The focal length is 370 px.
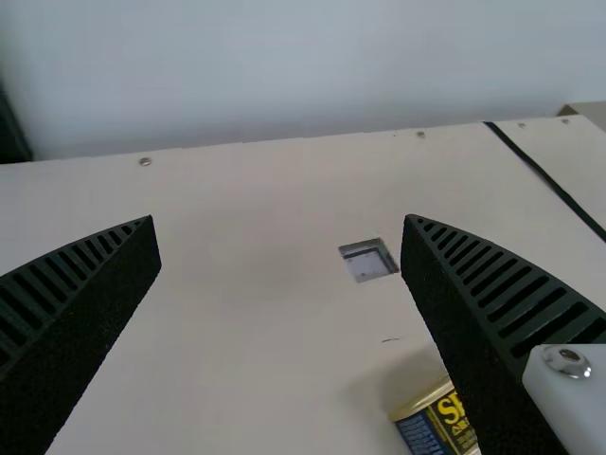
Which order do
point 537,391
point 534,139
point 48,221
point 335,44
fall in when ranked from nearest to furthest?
point 537,391, point 48,221, point 335,44, point 534,139

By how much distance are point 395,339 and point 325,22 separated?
0.405 meters

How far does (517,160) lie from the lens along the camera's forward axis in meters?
0.638

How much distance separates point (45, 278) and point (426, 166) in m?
0.556

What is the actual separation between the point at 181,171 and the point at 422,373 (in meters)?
0.362

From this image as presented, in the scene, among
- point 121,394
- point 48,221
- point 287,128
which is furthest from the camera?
point 287,128

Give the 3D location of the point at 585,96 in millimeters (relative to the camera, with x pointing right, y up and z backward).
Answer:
(666, 295, -862)

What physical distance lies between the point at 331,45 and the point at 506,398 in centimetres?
52.6

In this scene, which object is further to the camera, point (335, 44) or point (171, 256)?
point (335, 44)

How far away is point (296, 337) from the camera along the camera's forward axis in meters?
0.360

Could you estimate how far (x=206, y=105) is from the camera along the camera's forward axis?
51.2 cm

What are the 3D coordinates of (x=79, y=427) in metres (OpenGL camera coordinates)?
(-0.172, -0.158, -0.281)

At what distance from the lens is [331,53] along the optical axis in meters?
0.526

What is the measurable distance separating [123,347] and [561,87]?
95.6cm

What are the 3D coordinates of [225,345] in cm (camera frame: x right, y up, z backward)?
(-7.2, -11.5, -34.2)

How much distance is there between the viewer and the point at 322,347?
1.176 ft

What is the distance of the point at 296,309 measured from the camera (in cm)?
37.8

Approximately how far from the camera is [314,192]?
0.489m

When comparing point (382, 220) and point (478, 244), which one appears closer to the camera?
point (478, 244)

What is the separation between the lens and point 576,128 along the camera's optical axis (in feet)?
2.490

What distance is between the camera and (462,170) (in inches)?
23.11

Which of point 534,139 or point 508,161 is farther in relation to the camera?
point 534,139

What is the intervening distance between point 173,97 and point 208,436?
1.301 ft
